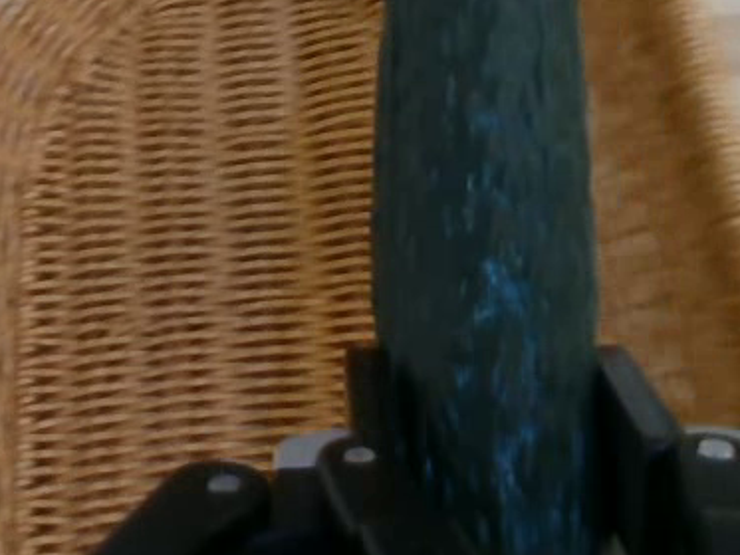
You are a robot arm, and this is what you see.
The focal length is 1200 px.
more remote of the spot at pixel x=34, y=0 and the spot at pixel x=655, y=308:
the spot at pixel x=34, y=0
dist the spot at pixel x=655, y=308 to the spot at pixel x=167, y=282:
155 mm
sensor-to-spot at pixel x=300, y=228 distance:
396 mm
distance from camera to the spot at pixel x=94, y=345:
385 mm
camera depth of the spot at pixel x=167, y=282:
393 mm
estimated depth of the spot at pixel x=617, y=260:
348 mm
